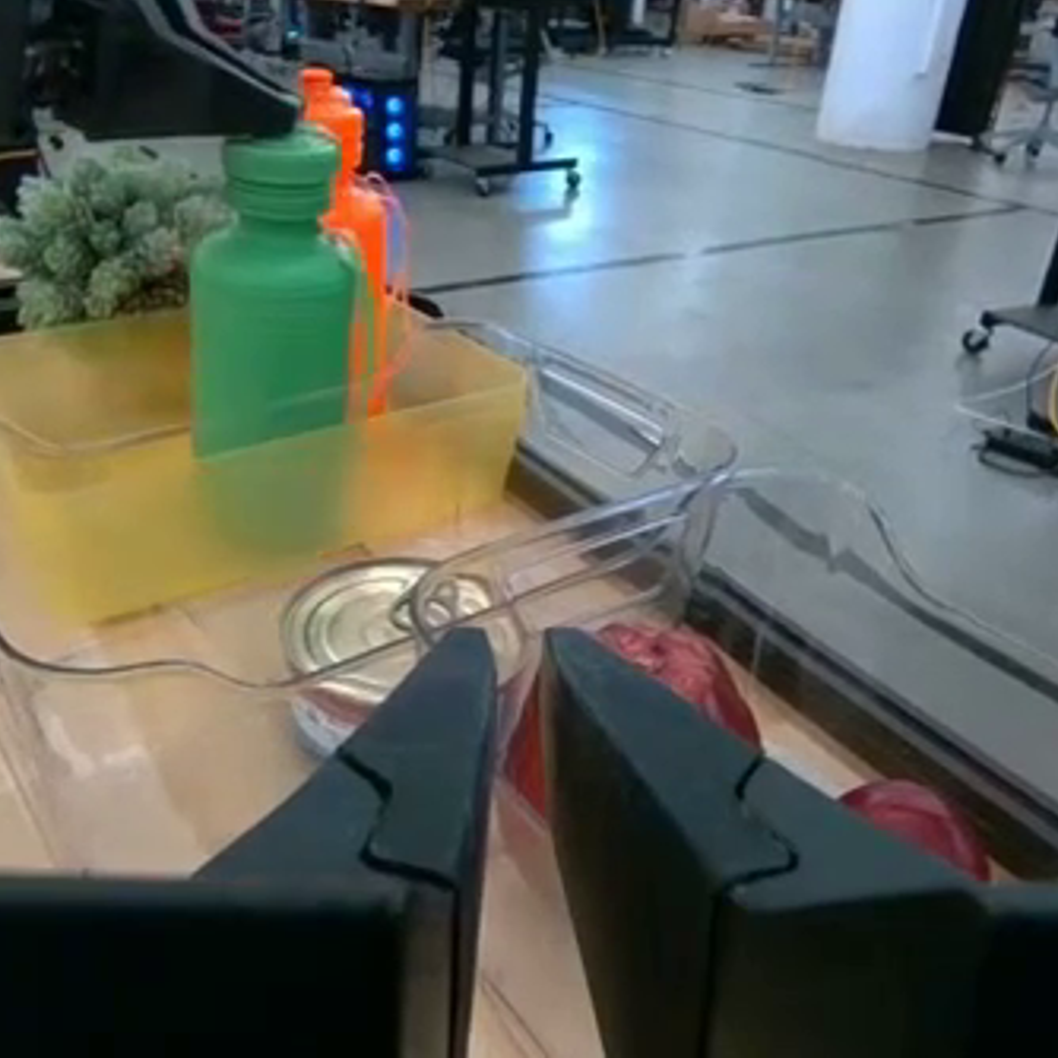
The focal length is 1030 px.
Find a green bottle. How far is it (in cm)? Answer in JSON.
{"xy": [274, 270], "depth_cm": 42.4}
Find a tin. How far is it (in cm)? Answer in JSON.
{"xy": [343, 619], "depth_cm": 36.3}
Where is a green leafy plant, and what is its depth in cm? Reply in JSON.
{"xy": [106, 232], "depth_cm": 55.8}
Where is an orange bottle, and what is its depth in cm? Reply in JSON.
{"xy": [365, 216], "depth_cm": 51.9}
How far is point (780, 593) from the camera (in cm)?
42.2
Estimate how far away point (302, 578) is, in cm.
47.1
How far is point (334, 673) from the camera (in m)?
0.334
